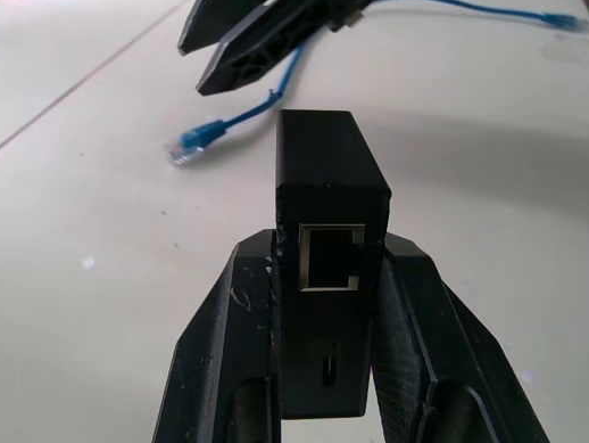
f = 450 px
Of point <196, 30> and point <310, 67>, which is a longer way from the camera? Reply in plain English. Looks like point <310, 67>.
What distance is there between point <361, 254> and point <320, 343>? Reply in plain English. approx 2.0 cm
Camera distance of point <201, 190>? Reply in plain English. About 24.4 cm from the camera.
From the camera's point of view, is point <361, 254> more than 10 cm away? No
